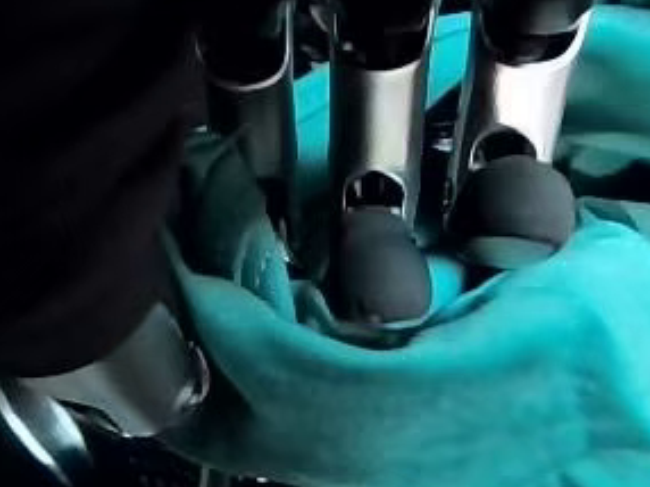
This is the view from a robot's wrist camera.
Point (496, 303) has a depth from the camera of 11.0 cm.
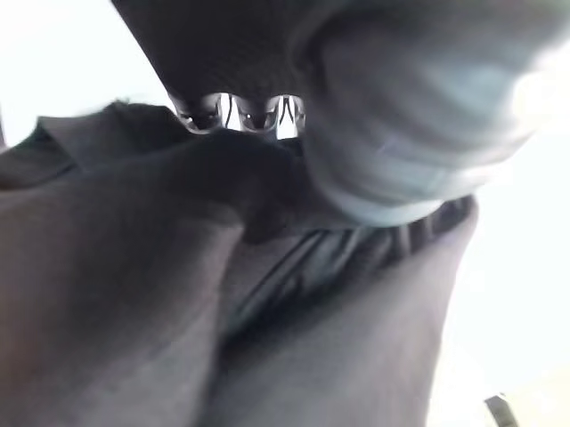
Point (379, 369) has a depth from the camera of 8.1 cm.
